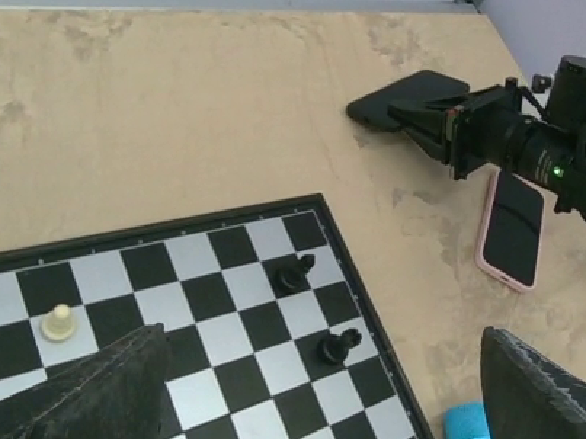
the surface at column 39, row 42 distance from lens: 57 centimetres
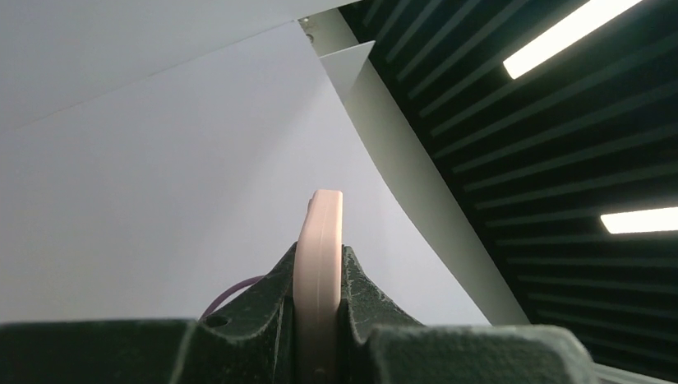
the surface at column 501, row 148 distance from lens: 207 centimetres
